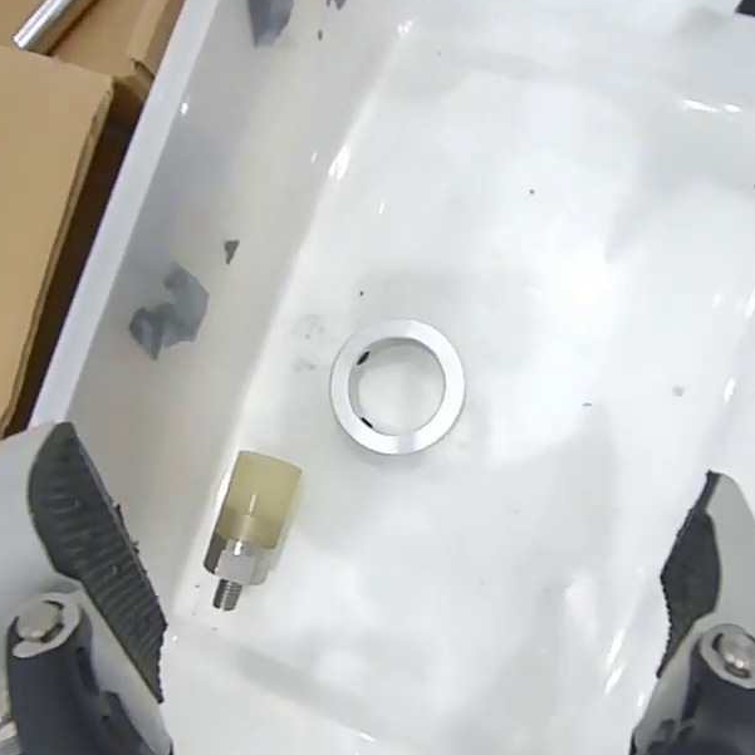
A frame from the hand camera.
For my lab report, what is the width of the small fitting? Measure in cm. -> It measures about 2.5 cm.
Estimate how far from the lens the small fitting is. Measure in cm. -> Somewhere near 21.9 cm.
